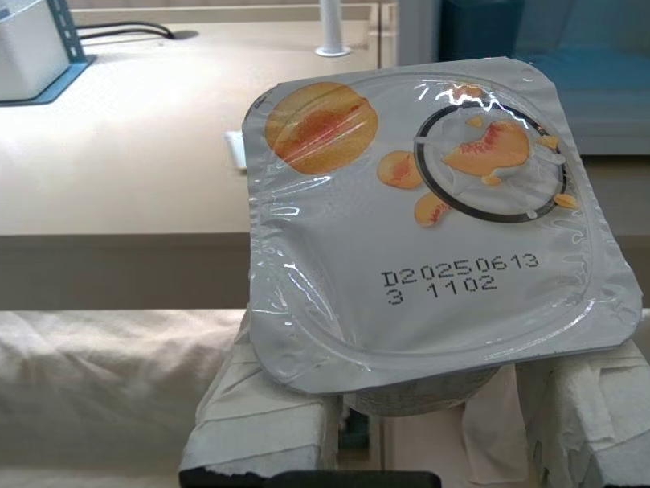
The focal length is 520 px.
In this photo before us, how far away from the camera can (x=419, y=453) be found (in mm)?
817

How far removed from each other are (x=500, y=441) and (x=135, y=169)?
2.073 ft

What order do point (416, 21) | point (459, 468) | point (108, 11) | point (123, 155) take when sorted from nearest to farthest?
point (416, 21) < point (123, 155) < point (459, 468) < point (108, 11)

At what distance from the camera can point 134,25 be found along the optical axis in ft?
3.363

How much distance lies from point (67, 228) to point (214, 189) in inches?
5.28

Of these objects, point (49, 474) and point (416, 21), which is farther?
point (49, 474)

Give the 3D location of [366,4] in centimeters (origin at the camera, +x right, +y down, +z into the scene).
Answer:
(8.1, -45.6, 99.9)

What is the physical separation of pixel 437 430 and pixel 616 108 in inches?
22.32

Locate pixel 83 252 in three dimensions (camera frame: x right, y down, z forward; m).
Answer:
(-0.218, 0.008, 0.500)

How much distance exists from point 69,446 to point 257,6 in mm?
832

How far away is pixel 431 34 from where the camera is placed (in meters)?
0.466

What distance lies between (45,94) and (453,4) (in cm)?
56.8

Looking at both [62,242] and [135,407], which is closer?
[62,242]

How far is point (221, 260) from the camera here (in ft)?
1.624

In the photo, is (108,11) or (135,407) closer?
(135,407)

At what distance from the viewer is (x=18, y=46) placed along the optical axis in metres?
0.719

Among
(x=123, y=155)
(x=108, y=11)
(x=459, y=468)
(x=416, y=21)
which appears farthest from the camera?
(x=108, y=11)

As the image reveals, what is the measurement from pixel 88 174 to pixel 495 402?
2.039 ft

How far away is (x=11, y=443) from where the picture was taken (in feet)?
2.818

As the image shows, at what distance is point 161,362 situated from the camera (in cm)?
78.9

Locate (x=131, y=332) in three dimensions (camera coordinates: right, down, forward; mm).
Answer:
(-291, 135, 824)

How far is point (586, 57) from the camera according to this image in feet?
2.036

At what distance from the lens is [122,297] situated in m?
0.534
